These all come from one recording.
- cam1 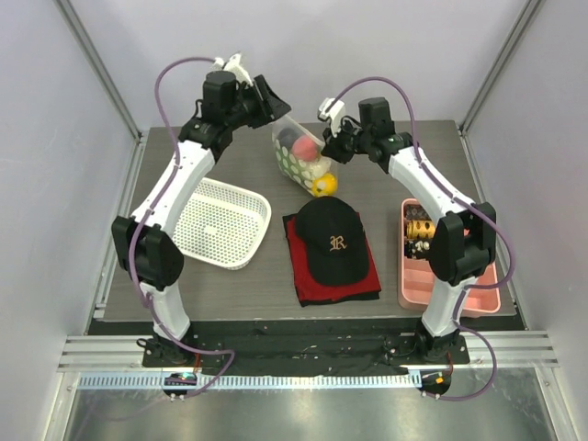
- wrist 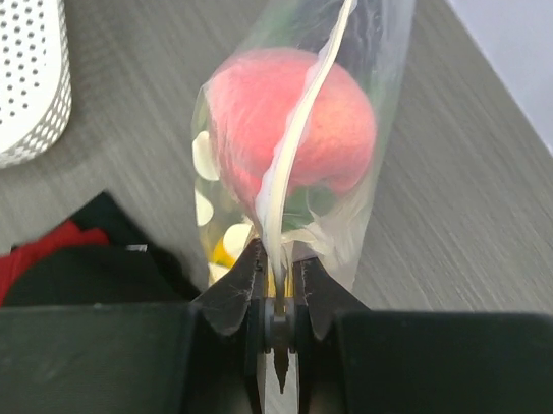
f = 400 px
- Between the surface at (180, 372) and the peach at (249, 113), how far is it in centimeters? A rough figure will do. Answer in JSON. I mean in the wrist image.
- {"result_cm": 12}
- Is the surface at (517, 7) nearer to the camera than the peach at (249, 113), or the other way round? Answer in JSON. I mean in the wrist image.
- {"result": "peach at (249, 113)"}
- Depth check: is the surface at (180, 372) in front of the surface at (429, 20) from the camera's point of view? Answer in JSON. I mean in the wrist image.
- {"result": true}
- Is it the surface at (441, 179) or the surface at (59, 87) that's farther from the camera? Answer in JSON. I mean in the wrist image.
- {"result": "surface at (441, 179)"}
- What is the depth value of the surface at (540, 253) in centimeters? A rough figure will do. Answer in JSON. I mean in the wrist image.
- {"result_cm": 38}
